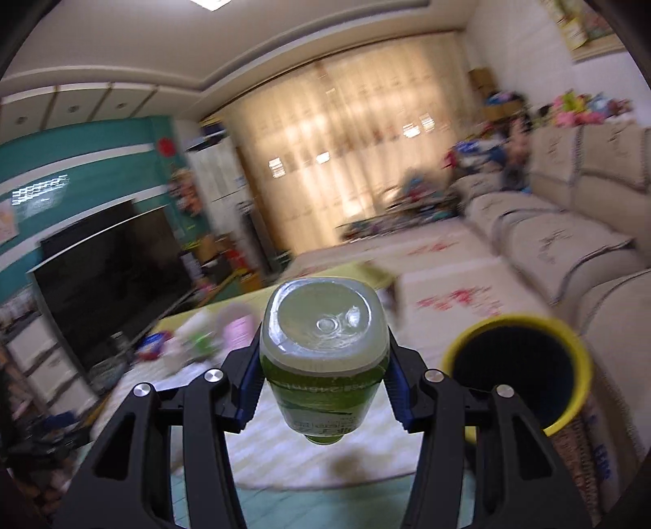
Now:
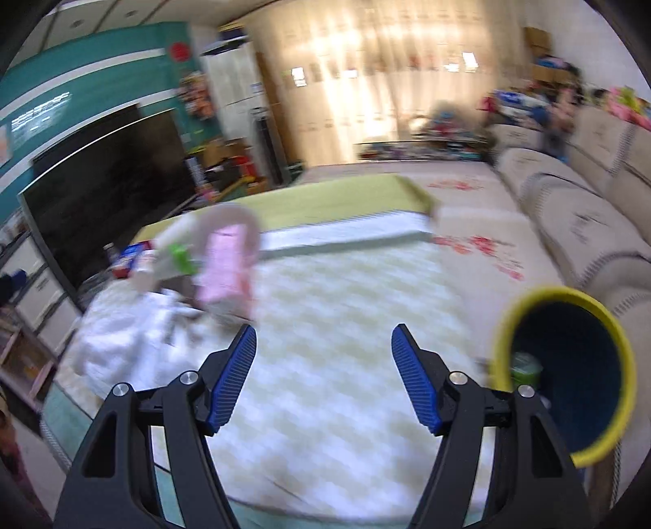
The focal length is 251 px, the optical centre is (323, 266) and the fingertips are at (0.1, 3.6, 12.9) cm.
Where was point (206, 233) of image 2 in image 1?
[222, 323]
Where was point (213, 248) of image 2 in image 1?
[228, 333]
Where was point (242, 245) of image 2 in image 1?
[250, 330]
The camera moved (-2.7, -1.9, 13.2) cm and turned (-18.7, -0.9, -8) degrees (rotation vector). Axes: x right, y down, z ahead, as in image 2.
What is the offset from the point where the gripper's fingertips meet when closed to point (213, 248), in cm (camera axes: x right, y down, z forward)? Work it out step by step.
Same point in image 1: (228, 333)
Lens distortion: too large to triangulate
Depth by eye ≈ 27.5 cm
Right of the camera ≈ -13.0 cm
Down from the camera ≈ -2.1 cm
Offset = (right, down, depth) - fingertips = (-13.0, -2.1, 27.5) - (0.1, 3.6, 12.9) = (-13.1, -5.7, 14.6) cm
Between the fingers? no
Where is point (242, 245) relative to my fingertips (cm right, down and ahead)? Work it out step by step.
Same point in image 1: (250, 330)
Lens distortion: too large to triangulate
Depth by eye ≈ 27.6 cm
Right of the camera ≈ -9.3 cm
Down from the camera ≈ -2.3 cm
Offset = (right, down, depth) - fingertips = (-9.3, -2.3, 27.6) - (0.1, 3.6, 12.9) = (-9.4, -5.9, 14.7) cm
Between the fingers? no
